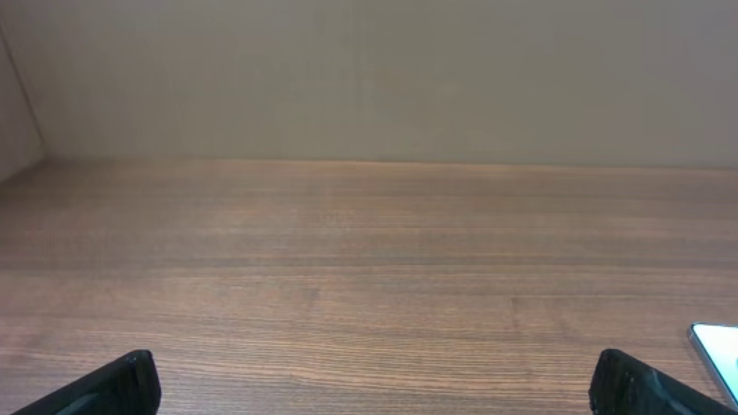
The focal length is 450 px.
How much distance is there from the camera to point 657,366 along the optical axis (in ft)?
1.00

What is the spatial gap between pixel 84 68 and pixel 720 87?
0.85 meters

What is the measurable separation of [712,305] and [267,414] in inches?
14.22

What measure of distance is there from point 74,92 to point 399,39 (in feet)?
1.54

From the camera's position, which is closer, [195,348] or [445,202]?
[195,348]

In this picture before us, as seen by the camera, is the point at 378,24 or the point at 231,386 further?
the point at 378,24

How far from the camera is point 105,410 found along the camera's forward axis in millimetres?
77

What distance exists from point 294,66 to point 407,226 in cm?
27.6

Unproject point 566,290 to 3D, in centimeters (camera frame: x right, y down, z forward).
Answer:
(17.2, 7.2, 38.0)

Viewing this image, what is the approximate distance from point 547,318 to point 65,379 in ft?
1.19

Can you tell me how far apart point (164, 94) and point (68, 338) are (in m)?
0.39

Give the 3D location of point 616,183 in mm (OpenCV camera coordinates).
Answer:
(316, -31, 559)

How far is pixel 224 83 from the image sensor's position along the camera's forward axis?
61.8 centimetres

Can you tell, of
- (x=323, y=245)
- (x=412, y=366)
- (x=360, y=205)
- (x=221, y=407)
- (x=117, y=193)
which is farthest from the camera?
(x=117, y=193)

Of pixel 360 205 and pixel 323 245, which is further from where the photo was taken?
pixel 360 205

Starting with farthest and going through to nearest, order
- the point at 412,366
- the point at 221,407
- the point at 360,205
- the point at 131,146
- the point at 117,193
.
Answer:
the point at 131,146 > the point at 117,193 > the point at 360,205 > the point at 412,366 > the point at 221,407

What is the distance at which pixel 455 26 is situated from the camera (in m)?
0.55

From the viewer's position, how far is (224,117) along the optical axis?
64.2 centimetres

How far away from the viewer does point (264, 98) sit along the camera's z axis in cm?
62.2

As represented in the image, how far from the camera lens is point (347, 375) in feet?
1.01

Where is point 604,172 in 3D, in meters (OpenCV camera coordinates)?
(0.315, -0.047, 0.589)

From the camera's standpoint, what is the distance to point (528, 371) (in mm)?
306

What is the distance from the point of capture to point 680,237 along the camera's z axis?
44.9 cm
